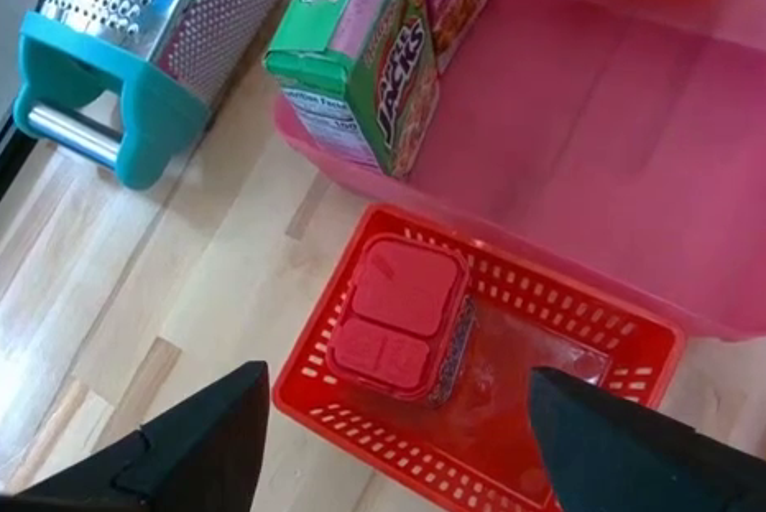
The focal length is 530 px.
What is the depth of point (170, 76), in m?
0.313
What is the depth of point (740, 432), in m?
0.252
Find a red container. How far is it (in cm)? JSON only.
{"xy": [396, 313], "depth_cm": 22.0}
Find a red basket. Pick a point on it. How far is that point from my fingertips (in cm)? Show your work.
Where the fingertips would meet: pixel (400, 386), depth ≈ 11.0 cm
Red basket: pixel (364, 427), depth ≈ 27.2 cm
Ahead = object depth − fingertip depth = 27.2 − 11.0 = 16.2 cm
Right of the fingertips ≈ -0.4 cm
Down from the fingertips ≈ 4.9 cm
Total distance = √(ahead² + right² + down²) = √(16.2² + (-0.4)² + 4.9²) = 16.9 cm
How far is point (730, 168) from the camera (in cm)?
28.1
